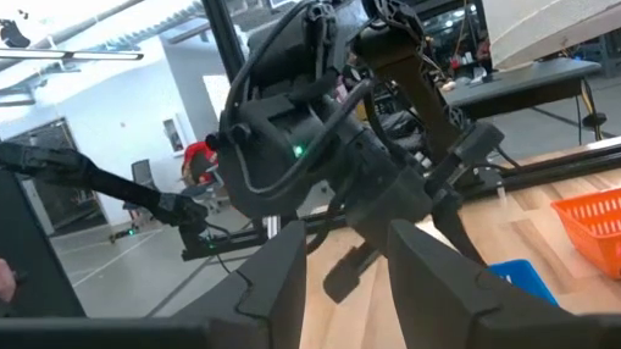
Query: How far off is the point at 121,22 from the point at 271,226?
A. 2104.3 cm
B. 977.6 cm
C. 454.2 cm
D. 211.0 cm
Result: C. 454.2 cm
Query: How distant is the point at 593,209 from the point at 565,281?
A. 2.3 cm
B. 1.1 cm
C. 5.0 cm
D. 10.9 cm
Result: D. 10.9 cm
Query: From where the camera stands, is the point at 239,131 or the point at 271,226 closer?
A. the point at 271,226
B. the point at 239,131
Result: B. the point at 239,131
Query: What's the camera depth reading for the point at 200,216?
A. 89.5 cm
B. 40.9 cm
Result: A. 89.5 cm
